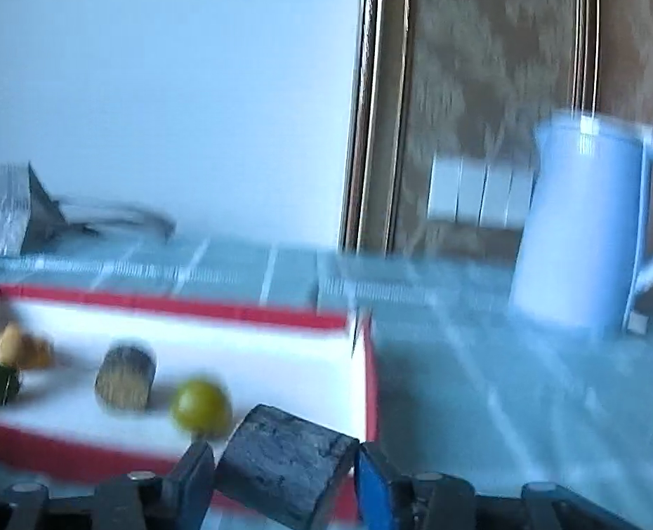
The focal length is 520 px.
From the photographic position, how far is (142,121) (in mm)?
793

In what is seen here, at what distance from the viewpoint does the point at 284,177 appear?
0.82m

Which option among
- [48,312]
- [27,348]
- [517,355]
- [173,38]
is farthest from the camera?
[173,38]

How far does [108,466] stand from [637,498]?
295 millimetres

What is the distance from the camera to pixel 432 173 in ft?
2.59

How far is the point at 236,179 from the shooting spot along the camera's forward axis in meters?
0.82

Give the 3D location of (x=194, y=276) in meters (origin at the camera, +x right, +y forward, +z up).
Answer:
(-0.145, 0.564, -0.011)

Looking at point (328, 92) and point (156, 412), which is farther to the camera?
point (328, 92)

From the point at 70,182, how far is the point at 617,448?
2.801 feet

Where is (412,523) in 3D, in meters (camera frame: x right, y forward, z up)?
(0.017, 0.087, -0.047)

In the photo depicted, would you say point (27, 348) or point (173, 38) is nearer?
point (27, 348)

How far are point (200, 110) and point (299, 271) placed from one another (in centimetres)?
34.8

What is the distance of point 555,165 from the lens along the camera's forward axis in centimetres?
54.4

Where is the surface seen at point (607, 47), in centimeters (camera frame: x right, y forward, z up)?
(51.4, 79.7, 40.8)

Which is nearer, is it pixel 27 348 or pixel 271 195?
pixel 27 348

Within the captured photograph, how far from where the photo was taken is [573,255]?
524 millimetres

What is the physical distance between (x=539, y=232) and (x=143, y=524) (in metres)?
0.57

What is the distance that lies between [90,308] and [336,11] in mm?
605

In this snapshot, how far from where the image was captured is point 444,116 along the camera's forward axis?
77.4 cm

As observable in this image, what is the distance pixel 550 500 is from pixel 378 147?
727 mm

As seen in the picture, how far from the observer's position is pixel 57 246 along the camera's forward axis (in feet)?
2.03

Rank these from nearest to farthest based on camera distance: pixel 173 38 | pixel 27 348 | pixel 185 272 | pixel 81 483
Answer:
1. pixel 81 483
2. pixel 27 348
3. pixel 185 272
4. pixel 173 38

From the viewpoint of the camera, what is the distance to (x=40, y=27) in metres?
0.74
